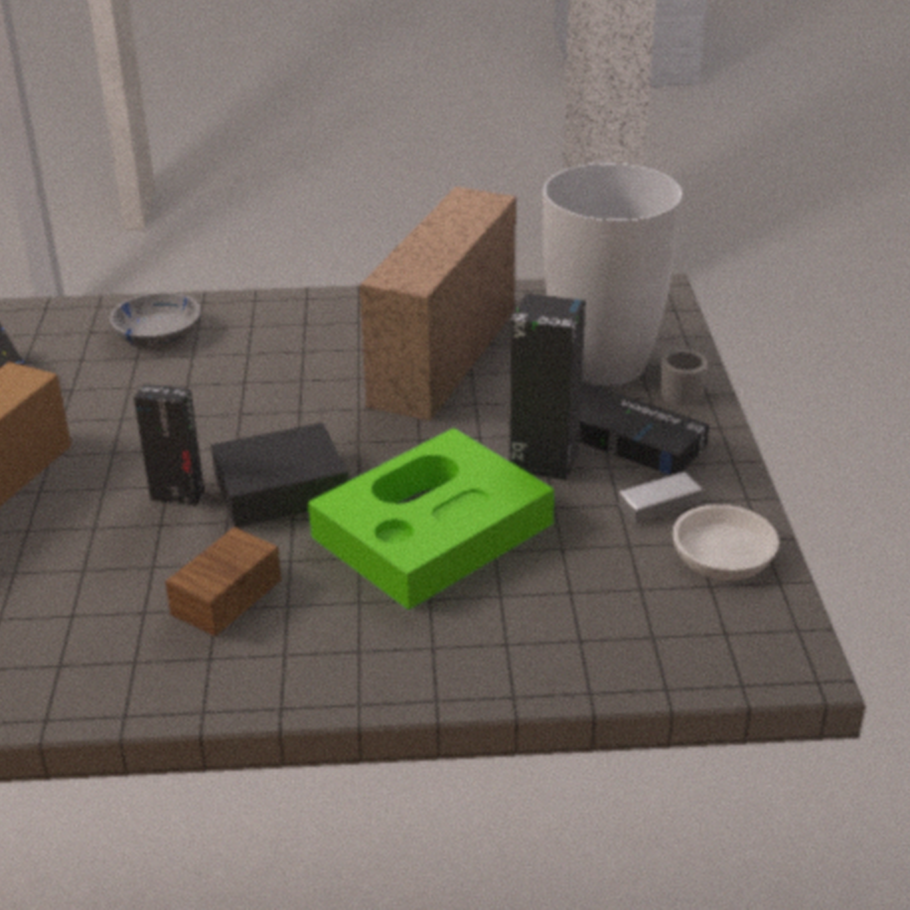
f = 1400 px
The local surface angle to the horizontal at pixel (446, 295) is 89 degrees.
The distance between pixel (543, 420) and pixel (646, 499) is 88 mm.
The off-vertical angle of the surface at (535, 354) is 0 degrees.
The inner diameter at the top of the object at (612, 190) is 97 mm.
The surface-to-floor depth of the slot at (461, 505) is 3 mm.
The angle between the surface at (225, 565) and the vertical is 90 degrees.
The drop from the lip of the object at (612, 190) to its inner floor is 143 mm.
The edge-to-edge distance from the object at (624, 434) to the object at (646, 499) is 11 mm.
